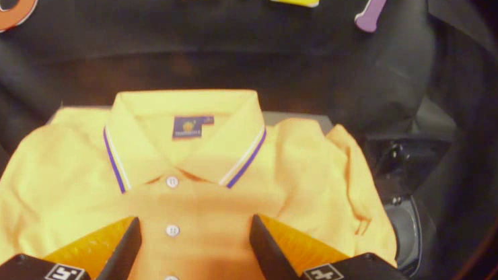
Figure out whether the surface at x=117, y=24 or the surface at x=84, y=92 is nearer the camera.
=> the surface at x=117, y=24
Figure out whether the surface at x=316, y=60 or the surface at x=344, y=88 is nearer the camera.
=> the surface at x=316, y=60
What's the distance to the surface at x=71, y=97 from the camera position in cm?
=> 50.1cm
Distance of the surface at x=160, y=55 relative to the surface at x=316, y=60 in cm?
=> 46.3cm
